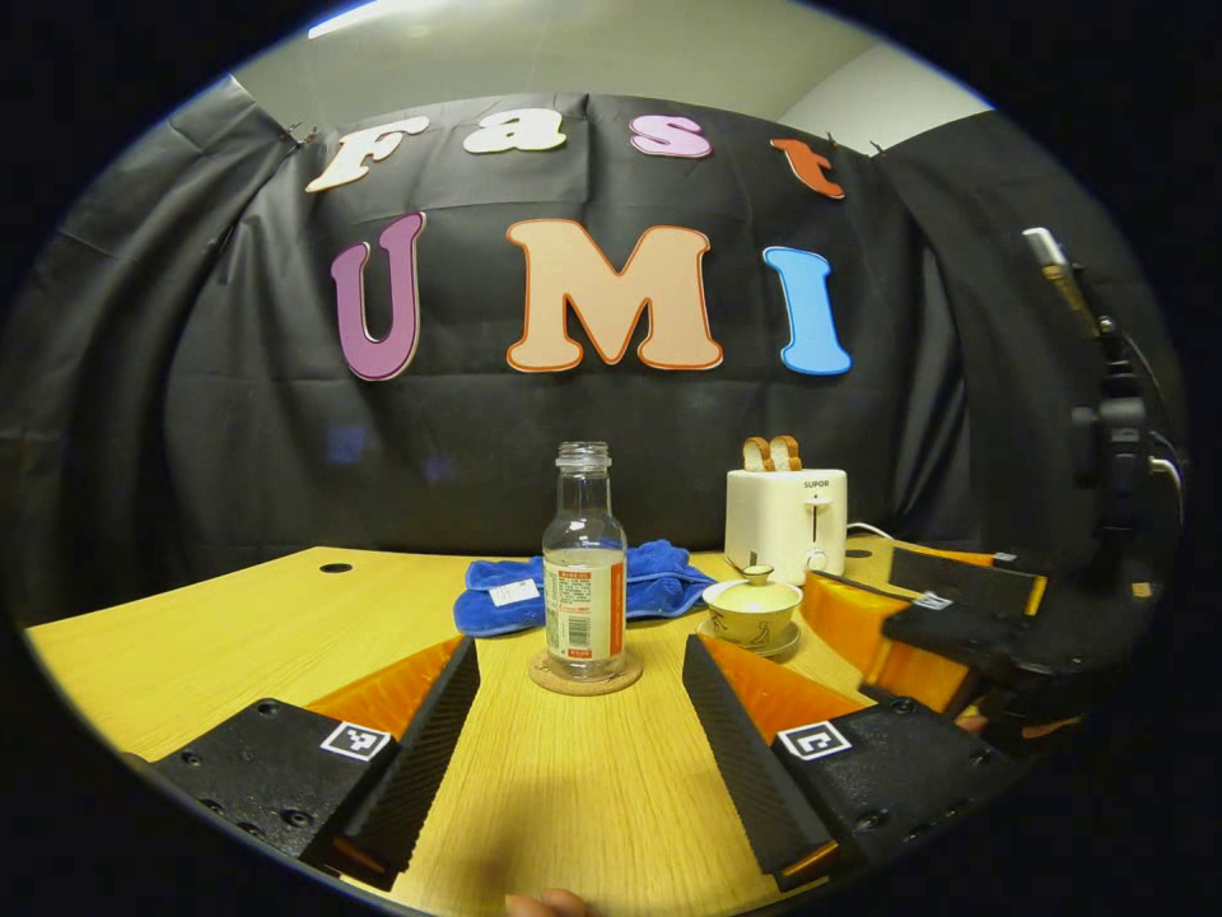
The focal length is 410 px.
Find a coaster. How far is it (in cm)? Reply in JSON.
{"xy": [586, 689], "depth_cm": 26.8}
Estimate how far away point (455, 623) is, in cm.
39.7
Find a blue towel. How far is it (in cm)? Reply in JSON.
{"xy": [665, 581], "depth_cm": 41.6}
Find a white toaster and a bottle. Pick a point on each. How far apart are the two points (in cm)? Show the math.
White toaster: at (783, 504), depth ~ 43.9 cm
Bottle: at (586, 543), depth ~ 27.0 cm
Offset across the image ~ 23.6 cm
Depth offset = 43.9 - 27.0 = 16.9 cm
Total distance = sqrt(offset across the image**2 + depth offset**2) = sqrt(23.6**2 + 16.9**2) = 29.0 cm
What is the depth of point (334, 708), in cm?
8.0
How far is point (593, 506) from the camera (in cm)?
28.3
